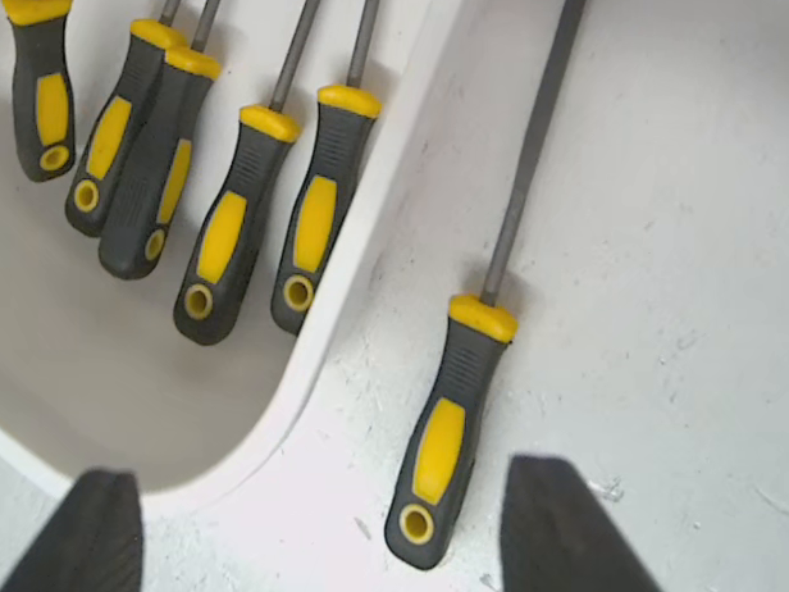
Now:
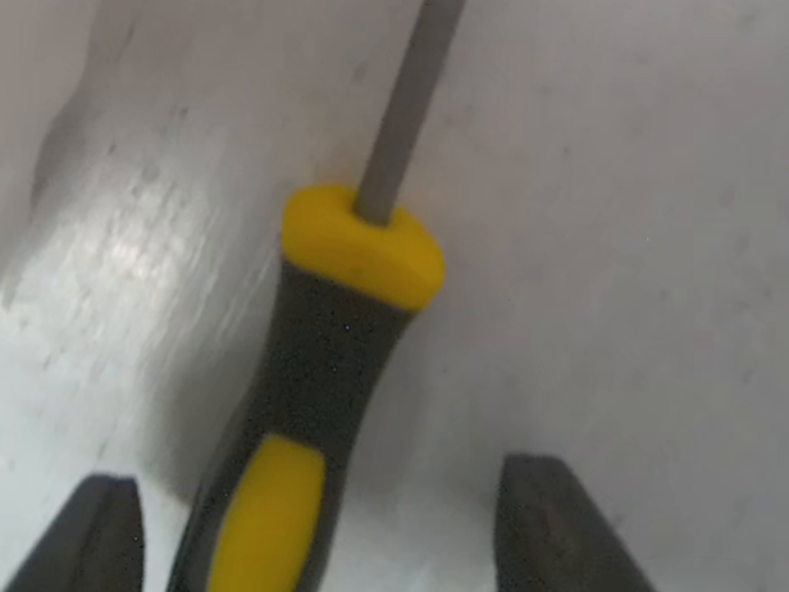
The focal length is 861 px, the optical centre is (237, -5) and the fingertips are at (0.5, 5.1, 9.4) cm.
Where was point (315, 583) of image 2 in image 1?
[463, 474]
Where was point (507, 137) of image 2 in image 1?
[551, 274]
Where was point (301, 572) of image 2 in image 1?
[455, 468]
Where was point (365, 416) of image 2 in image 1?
[487, 392]
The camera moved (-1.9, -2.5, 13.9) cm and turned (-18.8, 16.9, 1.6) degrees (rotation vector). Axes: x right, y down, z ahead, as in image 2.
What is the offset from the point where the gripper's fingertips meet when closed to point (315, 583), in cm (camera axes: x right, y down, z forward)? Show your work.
In image 1: (463, 474)
Lens distortion: small
Without the rotation = (463, 474) rotated by (18.8, -16.9, -1.6) degrees = (200, 139)
Disparity in y = 139 - 583 = -444 px
Pixels from centre = 139 - (-5) = 144 px
Depth = (focal length * move down - pixels from centre * move ahead) / disparity = (861 * (-2.5) - 144 * 13.9) / (-444) = (-2152.5 - 2001.6) / (-444) = -4154.1 / (-444) = 9.4 cm
Right of the camera: about 0.8 cm
Down from the camera: about 6.0 cm
From the fingertips = (right, down, depth) - fingertips = (0.8, 6.0, 9.4) - (0.5, 5.1, 9.4) = (0.3, 0.9, 0.0) cm
Is that point where the fingertips would close? yes
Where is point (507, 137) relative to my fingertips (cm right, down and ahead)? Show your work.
In image 1: (551, 274)
Lens distortion: small
Without the rotation = (551, 274) rotated by (18.8, -16.9, -1.6) degrees = (278, -31)
Disparity in x = 278 - 507 = -229 px
Pixels from centre = 278 - 237 = 41 px
Depth = (focal length * move right - pixels from centre * move ahead) / disparity = (861 * (-1.9) - 41 * 13.9) / (-229) = (-1635.9 - 569.9) / (-229) = -2205.8 / (-229) = 9.6 cm
Right of the camera = (x - centre x) * depth / focal length = (507 - 237) * 9.6 / 861 = 3.0 cm
Down from the camera = (y - centre y) * depth / focal length = (137 - (-5)) * 9.6 / 861 = 1.6 cm
From the fingertips = (right, down, depth) - fingertips = (3.0, 1.6, 9.6) - (0.5, 5.1, 9.4) = (2.5, -3.5, 0.2) cm
Is that point where the fingertips would close? no
